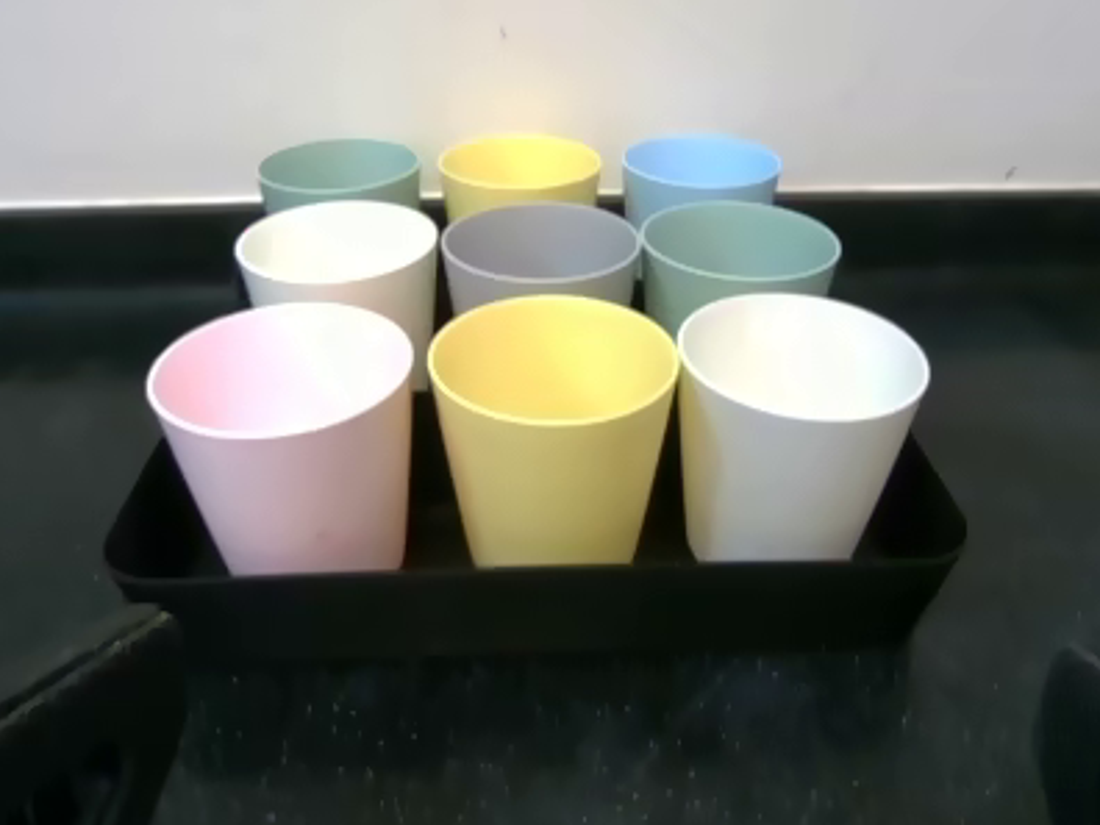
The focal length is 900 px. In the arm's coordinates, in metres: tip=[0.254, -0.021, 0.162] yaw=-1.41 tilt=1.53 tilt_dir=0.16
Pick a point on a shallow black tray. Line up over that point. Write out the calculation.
Shallow black tray: pixel (531, 612)
Going straight down, the gripper lands: below the picture
Error right in the picture: about -0.018 m
Error up in the picture: about 0.147 m
Picture right, in the arm's axes = (cos(yaw), sin(yaw)) = (cos(-1.41), sin(-1.41)) = (0.160, -0.987)
Picture up, in the arm's axes = (-sin(yaw), cos(yaw)) = (0.987, 0.160)
Move = error right * picture right + error up * picture up = -0.018 * (0.160, -0.987) + 0.147 * (0.987, 0.160) = (0.142, 0.041) m
Goal = tip + move = (0.254, -0.021) + (0.142, 0.041) = (0.396, 0.020) m
Length of the move = sqrt(0.142^2 + 0.041^2) = 0.148 m
Lined up to begin with (within 0.02 m)? 0.148 >= 0.02, so no
